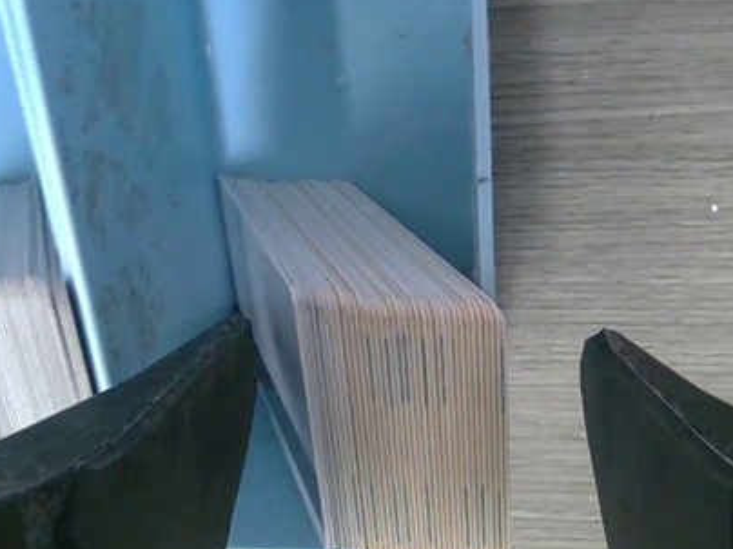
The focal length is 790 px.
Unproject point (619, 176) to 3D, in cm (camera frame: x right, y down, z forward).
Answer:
(6.2, -2.4, 18.8)

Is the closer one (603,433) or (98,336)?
(603,433)

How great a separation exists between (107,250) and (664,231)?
12.9 cm

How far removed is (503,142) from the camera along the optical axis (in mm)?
191

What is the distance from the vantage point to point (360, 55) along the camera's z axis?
186 mm

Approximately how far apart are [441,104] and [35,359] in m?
0.10

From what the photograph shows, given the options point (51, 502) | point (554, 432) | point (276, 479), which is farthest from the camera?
point (554, 432)

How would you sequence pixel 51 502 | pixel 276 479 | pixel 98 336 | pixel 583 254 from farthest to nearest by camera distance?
pixel 583 254, pixel 276 479, pixel 98 336, pixel 51 502

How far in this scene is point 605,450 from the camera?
0.13 m

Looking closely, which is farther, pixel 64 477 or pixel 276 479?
pixel 276 479

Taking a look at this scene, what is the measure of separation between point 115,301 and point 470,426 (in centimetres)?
7.1

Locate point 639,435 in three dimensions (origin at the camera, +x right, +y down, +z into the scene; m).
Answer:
(0.038, 0.022, 0.106)

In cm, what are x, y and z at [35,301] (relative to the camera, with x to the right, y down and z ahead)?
(-5.8, 0.5, 14.4)

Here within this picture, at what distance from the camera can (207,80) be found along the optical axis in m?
0.19

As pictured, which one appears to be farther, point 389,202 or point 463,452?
point 389,202

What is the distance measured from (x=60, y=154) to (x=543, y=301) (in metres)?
0.12

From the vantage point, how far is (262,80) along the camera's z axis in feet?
0.63

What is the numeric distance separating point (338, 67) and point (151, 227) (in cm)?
5.9

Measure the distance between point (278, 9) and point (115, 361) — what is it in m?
0.09

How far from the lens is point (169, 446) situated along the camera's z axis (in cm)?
10.4

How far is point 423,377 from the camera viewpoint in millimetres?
130

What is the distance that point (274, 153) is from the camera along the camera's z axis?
19.9cm

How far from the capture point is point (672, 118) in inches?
7.07
